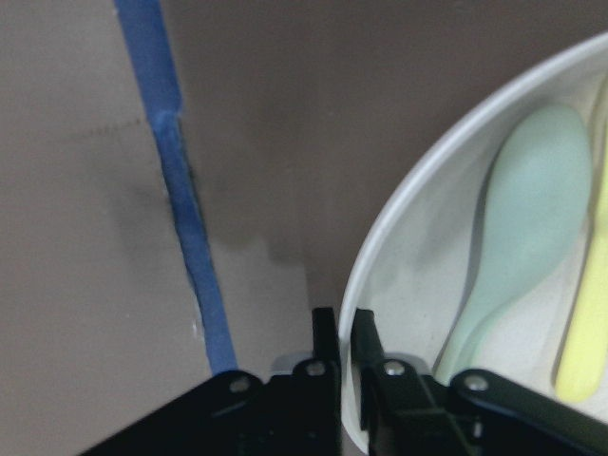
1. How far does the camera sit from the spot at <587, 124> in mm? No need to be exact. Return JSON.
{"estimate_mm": 145}
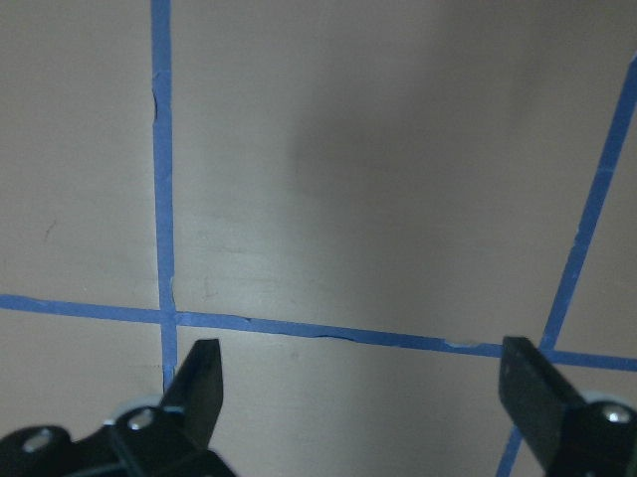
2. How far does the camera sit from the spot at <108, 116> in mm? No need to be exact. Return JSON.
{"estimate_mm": 252}
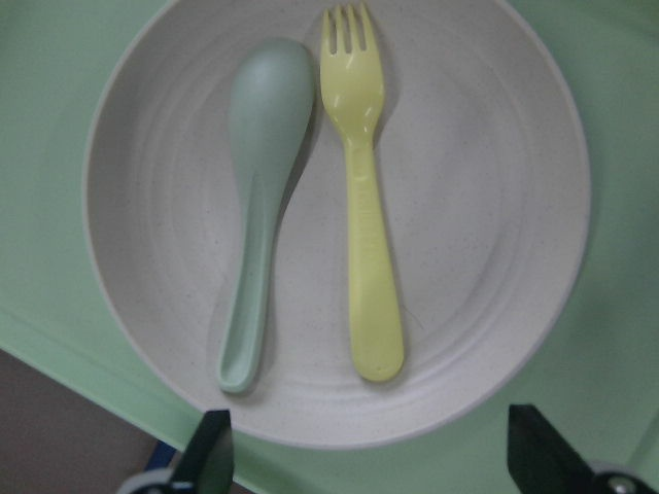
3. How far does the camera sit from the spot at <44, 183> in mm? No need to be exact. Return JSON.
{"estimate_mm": 222}
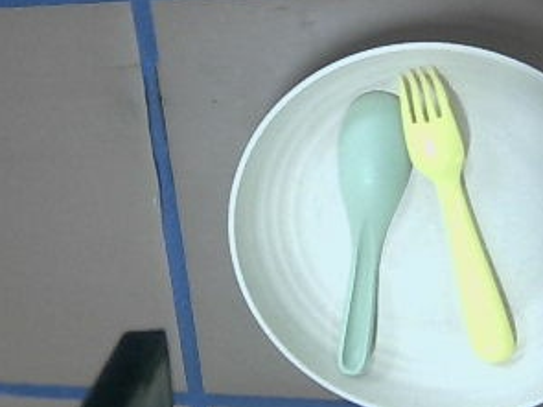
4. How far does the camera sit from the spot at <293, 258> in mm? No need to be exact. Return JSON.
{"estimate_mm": 453}
